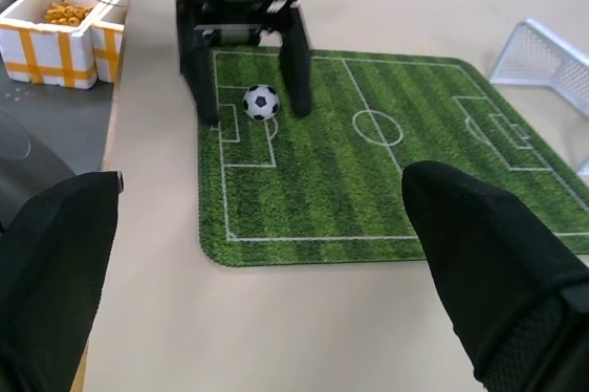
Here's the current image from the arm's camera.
Hey, how wide's the tiny black-and-white soccer ball at <261, 100>? -> Approximately 2.1 centimeters
Estimate the camera's range to the tiny black-and-white soccer ball at <261, 100>. -> Approximately 24.7 centimeters
Find the depth of the plywood crate at <42, 52>. -> Approximately 144.6 centimeters
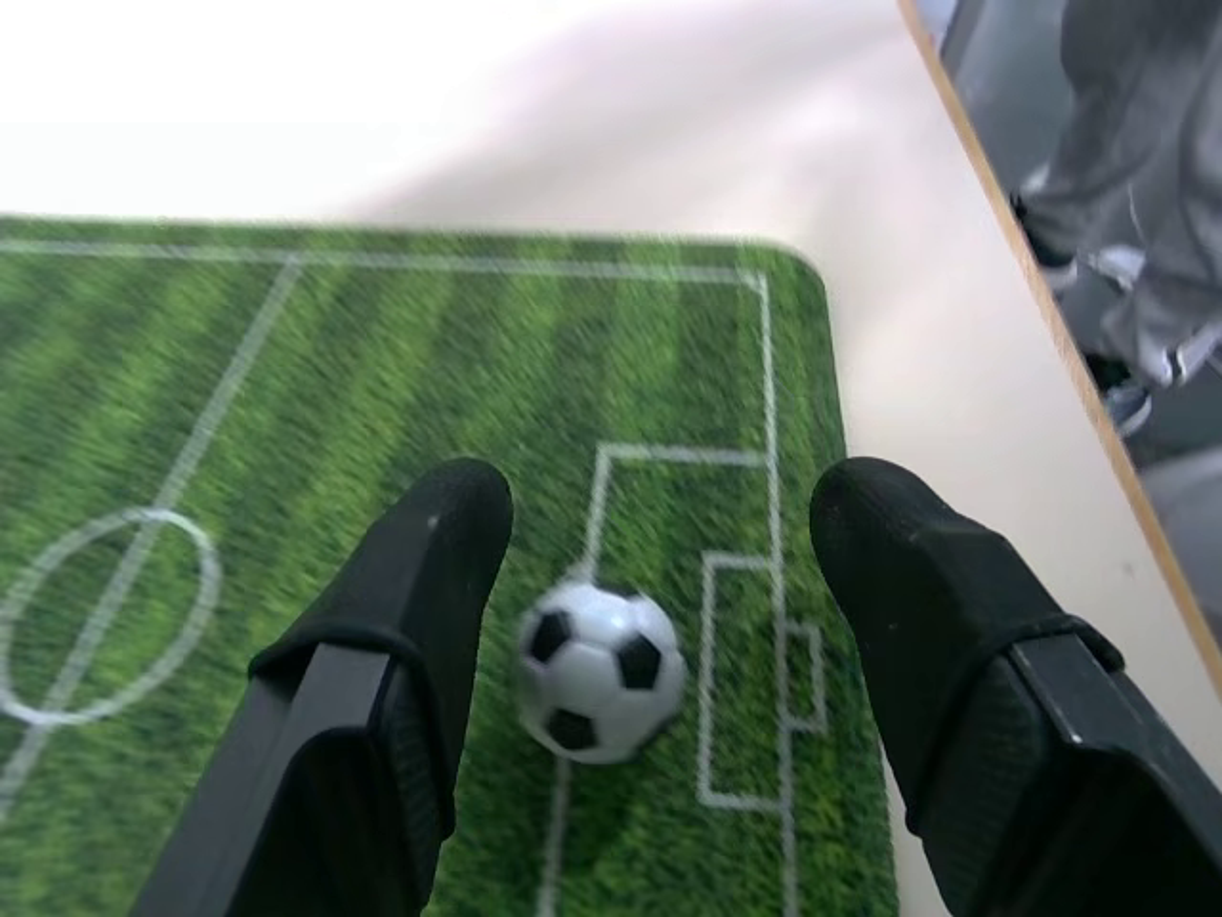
Estimate the camera's range to the tiny black-and-white soccer ball at <600, 663>. -> Approximately 9.7 centimeters
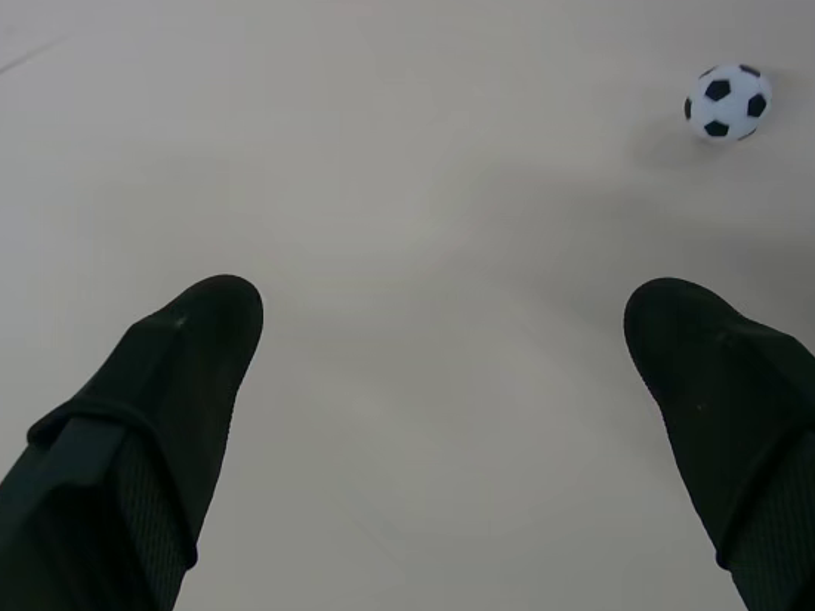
Estimate the camera's range to the tiny black-and-white soccer ball at <728, 102>. -> Approximately 16.5 centimeters
